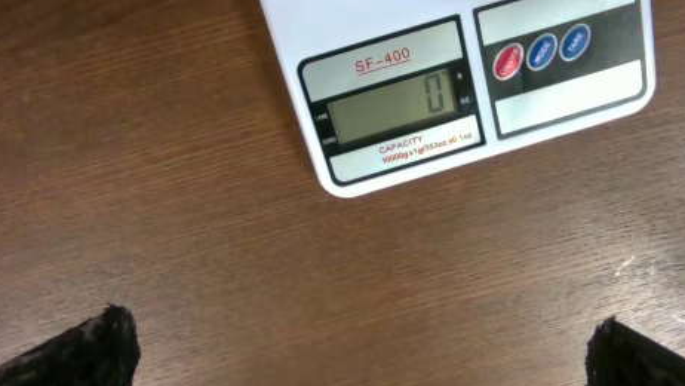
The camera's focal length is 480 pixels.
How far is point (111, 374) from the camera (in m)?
0.09
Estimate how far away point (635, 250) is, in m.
0.24
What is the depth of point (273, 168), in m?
0.22
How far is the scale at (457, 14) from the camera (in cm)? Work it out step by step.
Physical size ~ 15.5 cm
Edge pixels: (278, 52), (652, 19)
Apparent size = sqrt((652 - 278)**2 + (52 - 19)**2) = 375 px
Depth = focal length * physical size / apparent size = 480 * 15.5 / 375 = 19.8 cm
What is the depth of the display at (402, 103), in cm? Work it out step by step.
Physical size ~ 5.1 cm
Edge pixels: (333, 122), (452, 90)
Apparent size = sqrt((452 - 333)**2 + (122 - 90)**2) = 123 px
Depth = focal length * physical size / apparent size = 480 * 5.1 / 123 = 19.9 cm
